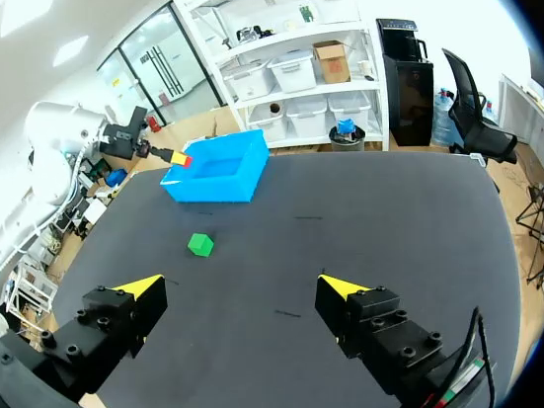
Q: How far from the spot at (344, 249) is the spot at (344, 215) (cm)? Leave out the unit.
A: 6.1
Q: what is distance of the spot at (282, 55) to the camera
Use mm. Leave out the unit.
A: 1283
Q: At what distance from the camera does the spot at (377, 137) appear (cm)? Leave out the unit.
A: 134.7
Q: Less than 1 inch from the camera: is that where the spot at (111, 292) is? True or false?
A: False.
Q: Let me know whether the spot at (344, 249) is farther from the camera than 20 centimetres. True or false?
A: True.
